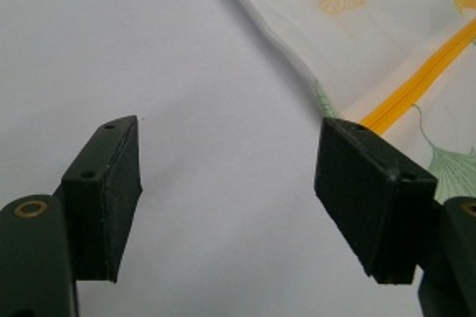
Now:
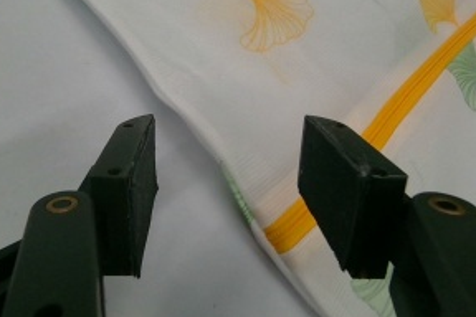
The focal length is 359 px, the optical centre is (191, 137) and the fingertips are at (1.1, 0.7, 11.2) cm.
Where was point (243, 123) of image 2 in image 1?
[326, 60]
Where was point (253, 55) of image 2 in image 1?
[329, 15]
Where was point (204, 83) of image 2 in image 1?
[298, 29]
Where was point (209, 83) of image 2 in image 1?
[300, 30]
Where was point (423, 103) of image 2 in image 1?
[454, 65]
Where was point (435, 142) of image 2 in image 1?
[464, 95]
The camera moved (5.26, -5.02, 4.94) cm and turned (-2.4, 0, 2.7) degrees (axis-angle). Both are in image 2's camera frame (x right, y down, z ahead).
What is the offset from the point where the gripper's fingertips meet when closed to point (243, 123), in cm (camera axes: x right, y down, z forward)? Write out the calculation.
In image 1: (326, 60)
Lens distortion: small
Without the rotation = (326, 60) rotated by (2.4, 0, -2.7) degrees = (323, 38)
Shift in y = 38 - 123 = -85 px
Pixels from centre = 38 - 137 = -99 px
Depth = (focal length * move down - pixels from centre * move ahead) / shift = (359 * (-5.02) - (-99) * 4.94) / (-85) = (-1802.18 - (-489.06)) / (-85) = -1313.12 / (-85) = 15.4 cm
Right of the camera = (x - centre x) * depth / focal length = (243 - 191) * 15.4 / 359 = 2.2 cm
Down from the camera = (y - centre y) * depth / focal length = (123 - 137) * 15.4 / 359 = -0.6 cm
From the fingertips = (right, down, depth) - fingertips = (2.2, -0.6, 15.4) - (1.1, 0.7, 11.2) = (1.1, -1.3, 4.2) cm
If I closed now, would that point be between the fingertips? no
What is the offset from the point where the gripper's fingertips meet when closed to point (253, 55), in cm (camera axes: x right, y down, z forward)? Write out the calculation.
In image 1: (329, 15)
Lens distortion: small
Without the rotation = (329, 15) rotated by (2.4, 0, -2.7) degrees = (325, -9)
Shift in x = 325 - 253 = 72 px
Pixels from centre = 325 - 191 = 134 px
Depth = (focal length * move right - pixels from centre * move ahead) / shift = (359 * 5.26 - 134 * 4.94) / 72 = (1888.34 - 661.96) / 72 = 1226.38 / 72 = 17.0 cm
Right of the camera = (x - centre x) * depth / focal length = (253 - 191) * 17.0 / 359 = 2.9 cm
Down from the camera = (y - centre y) * depth / focal length = (55 - 137) * 17.0 / 359 = -3.9 cm
From the fingertips = (right, down, depth) - fingertips = (2.9, -3.9, 17.0) - (1.1, 0.7, 11.2) = (1.8, -4.6, 5.8) cm
If I closed now, would that point be between the fingertips? no
